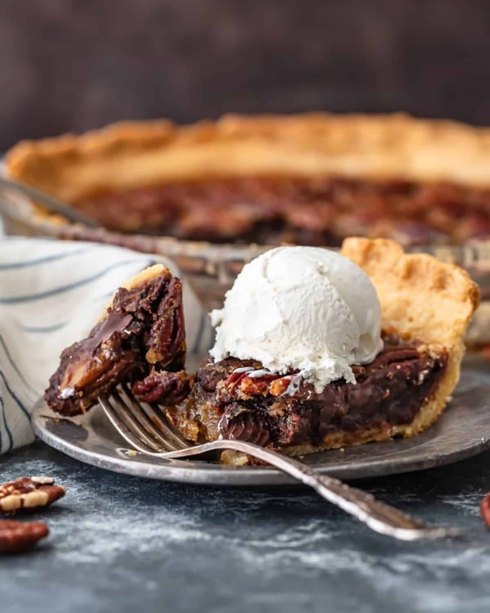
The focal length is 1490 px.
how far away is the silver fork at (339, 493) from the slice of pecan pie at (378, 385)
0.083 m.
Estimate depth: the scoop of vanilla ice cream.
0.518 m.
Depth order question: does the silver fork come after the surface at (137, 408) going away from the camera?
No.
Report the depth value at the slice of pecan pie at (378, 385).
0.519 m.
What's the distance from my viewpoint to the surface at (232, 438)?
0.493 m.
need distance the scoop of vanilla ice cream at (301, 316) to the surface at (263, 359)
0.023 m.
